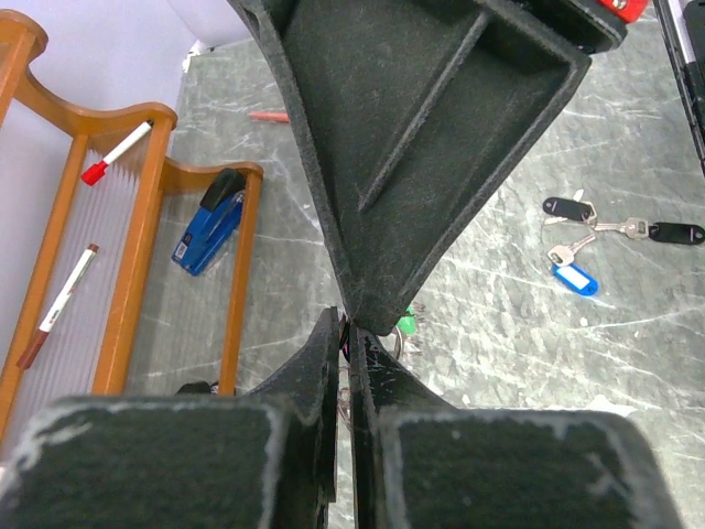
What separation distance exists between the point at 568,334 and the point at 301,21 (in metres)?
0.432

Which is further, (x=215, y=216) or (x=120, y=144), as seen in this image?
(x=215, y=216)

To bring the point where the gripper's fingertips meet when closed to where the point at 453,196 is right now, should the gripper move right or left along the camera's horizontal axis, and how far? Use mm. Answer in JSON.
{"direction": "right", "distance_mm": 23}

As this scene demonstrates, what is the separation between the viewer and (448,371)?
45.8 centimetres

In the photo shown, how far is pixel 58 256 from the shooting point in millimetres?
484

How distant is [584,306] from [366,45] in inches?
16.80

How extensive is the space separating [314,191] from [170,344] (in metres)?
0.549

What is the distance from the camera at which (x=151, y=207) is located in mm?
459

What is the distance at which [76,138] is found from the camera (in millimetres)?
528

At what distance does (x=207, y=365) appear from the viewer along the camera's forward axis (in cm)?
55.2

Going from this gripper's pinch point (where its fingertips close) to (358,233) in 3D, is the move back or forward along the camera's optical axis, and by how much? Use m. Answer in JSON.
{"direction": "back", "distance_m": 0.043}

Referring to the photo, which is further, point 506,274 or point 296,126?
point 506,274

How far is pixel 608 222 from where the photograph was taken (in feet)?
1.499

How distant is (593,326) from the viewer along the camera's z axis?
42.9 centimetres

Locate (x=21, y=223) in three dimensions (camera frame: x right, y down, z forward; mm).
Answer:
(-371, -50, 479)

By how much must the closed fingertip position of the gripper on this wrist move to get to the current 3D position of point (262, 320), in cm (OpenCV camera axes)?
(-11.4, 4.8, 40.0)

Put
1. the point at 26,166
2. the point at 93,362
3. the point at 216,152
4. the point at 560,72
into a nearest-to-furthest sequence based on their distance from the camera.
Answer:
the point at 560,72 < the point at 93,362 < the point at 26,166 < the point at 216,152

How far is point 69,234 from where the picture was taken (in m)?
0.491

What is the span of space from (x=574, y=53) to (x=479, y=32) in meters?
0.019

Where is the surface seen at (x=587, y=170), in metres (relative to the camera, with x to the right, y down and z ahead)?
(0.266, -0.109, 0.483)

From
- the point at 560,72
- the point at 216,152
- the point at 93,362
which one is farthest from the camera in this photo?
the point at 216,152

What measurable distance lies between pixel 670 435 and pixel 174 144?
75.4 cm

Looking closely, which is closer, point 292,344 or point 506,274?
point 506,274

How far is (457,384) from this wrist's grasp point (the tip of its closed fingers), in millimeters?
337

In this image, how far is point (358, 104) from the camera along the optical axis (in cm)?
9.5

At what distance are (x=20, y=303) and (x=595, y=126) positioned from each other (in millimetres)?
684

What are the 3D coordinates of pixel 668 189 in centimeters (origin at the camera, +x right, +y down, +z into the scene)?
(33.4, -8.3, 45.0)
